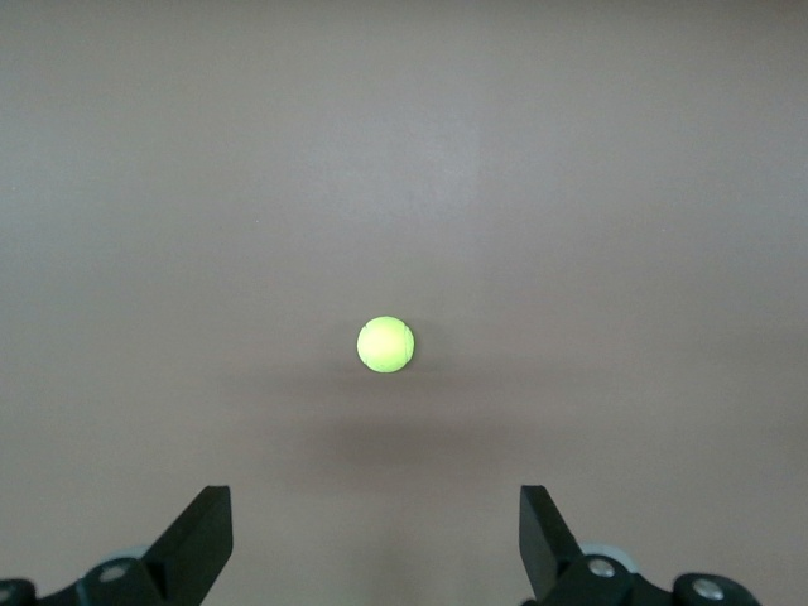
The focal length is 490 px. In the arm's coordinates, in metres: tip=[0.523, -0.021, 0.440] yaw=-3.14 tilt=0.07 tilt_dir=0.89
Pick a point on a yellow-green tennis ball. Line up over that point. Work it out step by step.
Yellow-green tennis ball: at (385, 344)
Where the gripper would land: (416, 306)
Offset right in the image ≈ -0.034 m
Offset up in the image ≈ -0.036 m
Image right, in the arm's axes = (cos(yaw), sin(yaw)) = (cos(-3.14), sin(-3.14)) = (-1.000, -0.002)
Image up, in the arm's axes = (-sin(yaw), cos(yaw)) = (0.002, -1.000)
Move = offset right · image right + offset up · image up = -0.034 · (-1.000, -0.002) + (-0.036) · (0.002, -1.000) = (0.034, 0.036) m
Target = tip + move = (0.523, -0.021) + (0.034, 0.036) = (0.557, 0.015) m
Distance to move = √(0.034² + 0.036²) = 0.050 m
Lined up before moving (within 0.02 m)? 0.050 ≥ 0.02, so no
